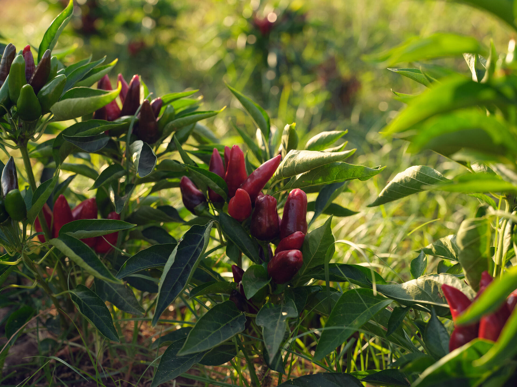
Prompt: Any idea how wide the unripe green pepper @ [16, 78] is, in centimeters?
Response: 1.3 centimeters

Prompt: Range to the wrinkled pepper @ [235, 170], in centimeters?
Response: 41.0 centimeters

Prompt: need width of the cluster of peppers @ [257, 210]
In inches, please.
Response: 3.1 inches

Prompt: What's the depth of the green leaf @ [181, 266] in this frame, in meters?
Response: 0.352 meters

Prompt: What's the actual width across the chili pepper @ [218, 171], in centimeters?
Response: 1.3 centimeters

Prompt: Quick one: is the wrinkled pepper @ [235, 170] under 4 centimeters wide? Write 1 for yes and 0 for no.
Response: 1

